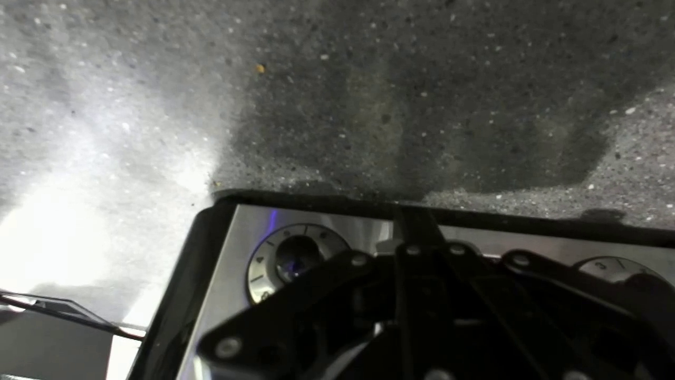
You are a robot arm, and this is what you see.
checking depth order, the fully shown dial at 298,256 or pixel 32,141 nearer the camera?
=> The fully shown dial at 298,256.
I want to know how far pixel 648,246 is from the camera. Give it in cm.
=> 19.0 centimetres.
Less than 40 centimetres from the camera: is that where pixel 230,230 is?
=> Yes.
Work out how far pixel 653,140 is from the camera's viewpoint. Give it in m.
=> 0.155 metres.
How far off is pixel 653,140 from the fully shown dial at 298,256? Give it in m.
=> 0.151 metres.
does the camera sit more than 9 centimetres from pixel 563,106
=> Yes.
